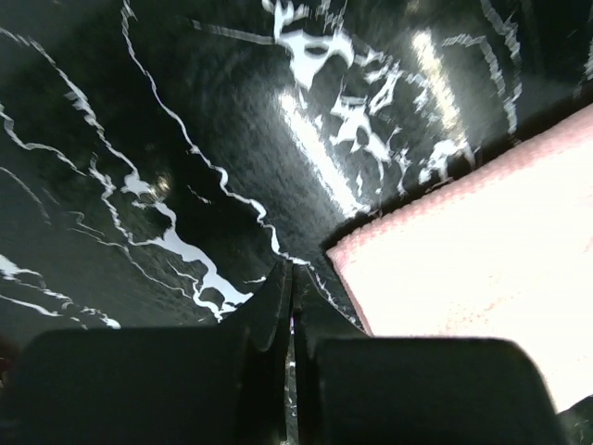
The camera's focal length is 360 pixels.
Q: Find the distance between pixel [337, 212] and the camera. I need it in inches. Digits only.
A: 7.1
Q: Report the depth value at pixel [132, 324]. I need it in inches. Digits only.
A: 6.9
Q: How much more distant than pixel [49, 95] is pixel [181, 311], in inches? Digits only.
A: 1.9
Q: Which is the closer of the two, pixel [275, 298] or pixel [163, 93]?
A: pixel [275, 298]
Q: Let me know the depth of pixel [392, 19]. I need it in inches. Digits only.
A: 5.9
